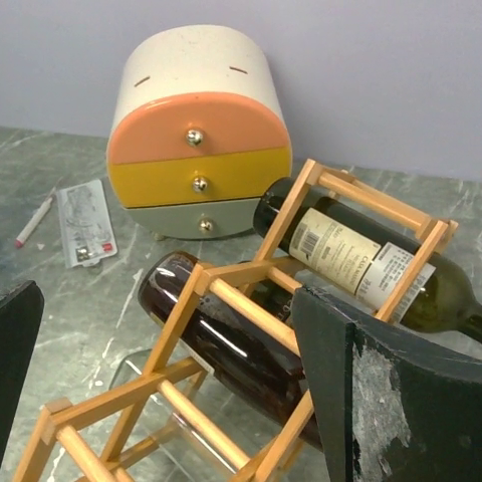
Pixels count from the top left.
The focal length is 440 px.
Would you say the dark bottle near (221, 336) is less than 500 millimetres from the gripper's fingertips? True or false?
true
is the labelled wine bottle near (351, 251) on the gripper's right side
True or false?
true
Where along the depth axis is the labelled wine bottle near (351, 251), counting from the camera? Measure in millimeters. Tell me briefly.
408 millimetres, roughly.
